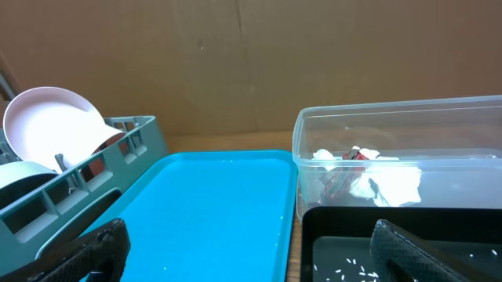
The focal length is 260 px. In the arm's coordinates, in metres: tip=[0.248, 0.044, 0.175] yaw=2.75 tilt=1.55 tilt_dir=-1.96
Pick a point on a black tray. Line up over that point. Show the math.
Black tray: pixel (463, 230)
Where the gripper would land: below the image
Offset right in the image: about 0.209 m
Offset up in the image: about 0.135 m
Image right, in the arm's axes = (cos(yaw), sin(yaw)) = (cos(2.75), sin(2.75)) = (-0.924, 0.382)
Image up, in the arm's axes = (-sin(yaw), cos(yaw)) = (-0.382, -0.924)
Move = offset right * image right + offset up * image up = 0.209 * (-0.924, 0.382) + 0.135 * (-0.382, -0.924) = (-0.245, -0.045) m
New position = tip + move = (0.248, 0.044) + (-0.245, -0.045) = (0.003, -0.001) m
Distance to move = sqrt((-0.245)^2 + (-0.045)^2) = 0.249 m
Lined up before the move (within 0.02 m)? 0.249 >= 0.02, so no
